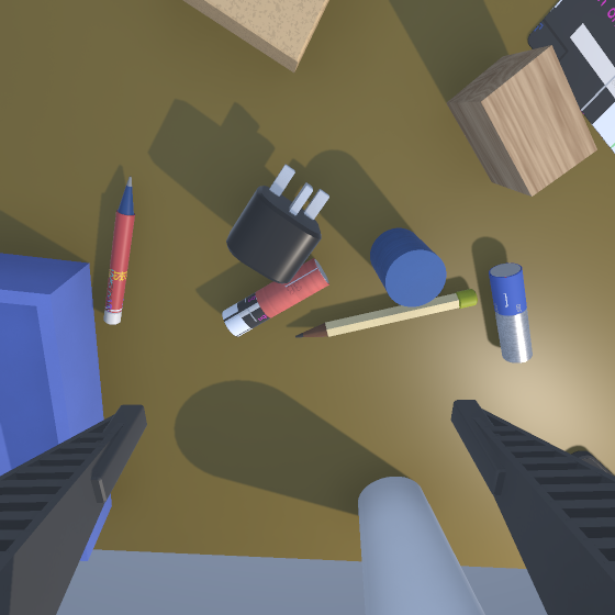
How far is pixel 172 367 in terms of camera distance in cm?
27.2

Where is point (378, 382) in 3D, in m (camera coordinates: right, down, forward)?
(0.050, 0.053, 0.287)

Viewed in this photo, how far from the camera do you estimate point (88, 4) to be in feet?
0.605

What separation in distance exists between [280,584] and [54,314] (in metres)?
1.911

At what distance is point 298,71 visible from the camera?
0.200 meters

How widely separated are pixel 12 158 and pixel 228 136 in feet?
0.370

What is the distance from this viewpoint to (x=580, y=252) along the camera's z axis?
251 mm

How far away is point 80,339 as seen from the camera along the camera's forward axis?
0.778 feet

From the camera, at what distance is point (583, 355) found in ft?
0.940

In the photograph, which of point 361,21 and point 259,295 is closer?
point 361,21

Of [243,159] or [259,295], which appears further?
[259,295]

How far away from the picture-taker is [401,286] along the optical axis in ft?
0.688

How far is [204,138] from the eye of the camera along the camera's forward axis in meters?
0.211

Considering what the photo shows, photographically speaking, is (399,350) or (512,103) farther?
(399,350)

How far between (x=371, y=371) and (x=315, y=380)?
40 mm

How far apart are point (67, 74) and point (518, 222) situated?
0.830 ft

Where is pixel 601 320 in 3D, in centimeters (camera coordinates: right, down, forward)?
(19.9, 0.9, 27.4)
